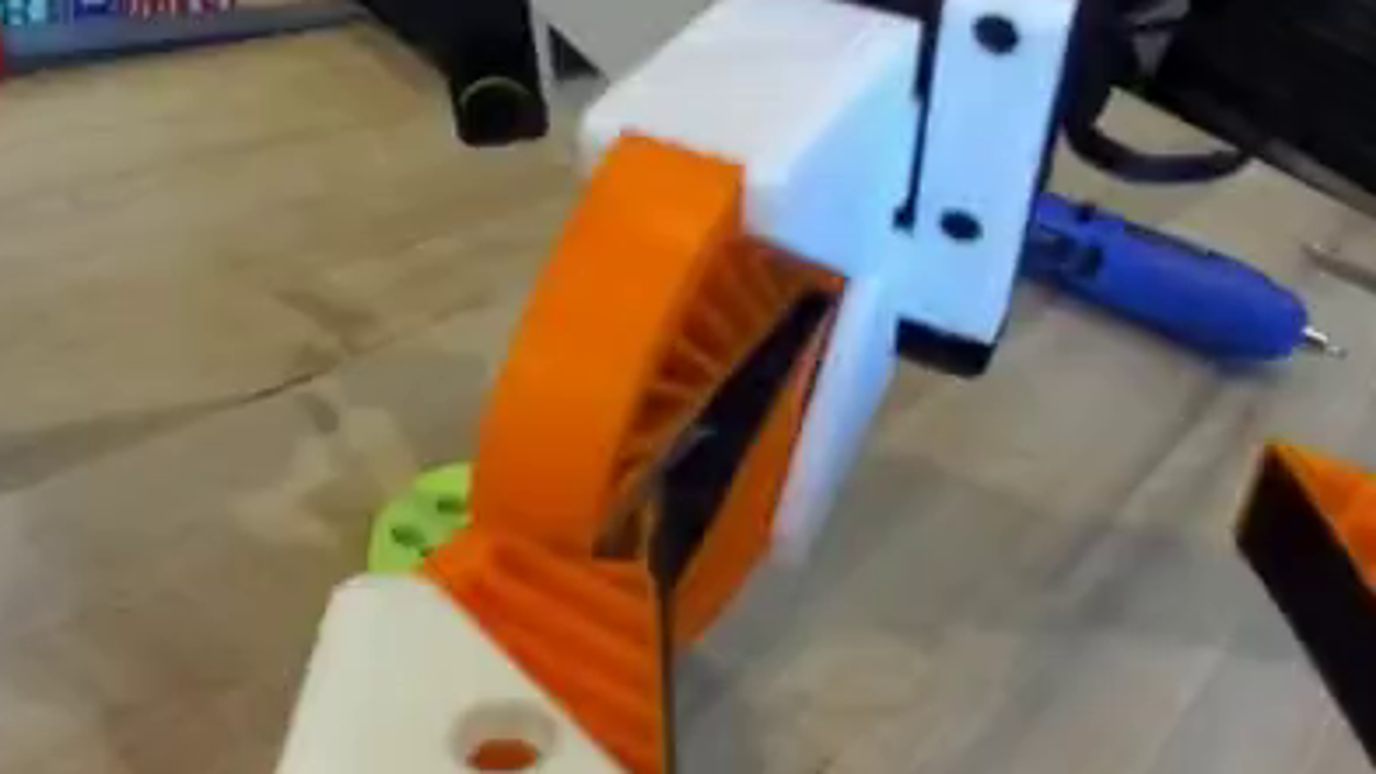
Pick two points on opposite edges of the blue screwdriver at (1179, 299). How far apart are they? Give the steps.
Physical span ~ 4.3 cm
Endpoints: (1164, 333), (1202, 250)
Apparent span = sqrt((1202 - 1164)**2 + (333 - 250)**2) = 91 px
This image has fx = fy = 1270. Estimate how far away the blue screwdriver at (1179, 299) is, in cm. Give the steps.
Distance = focal length * physical span / apparent span = 1270 * 4.3 / 91 = 60.0 cm
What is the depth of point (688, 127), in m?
0.172
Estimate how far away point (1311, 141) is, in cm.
171.1
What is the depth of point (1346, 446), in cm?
59.9
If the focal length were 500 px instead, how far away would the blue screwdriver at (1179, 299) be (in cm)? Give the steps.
Distance = focal length * physical span / apparent span = 500 * 4.3 / 91 = 23.6 cm
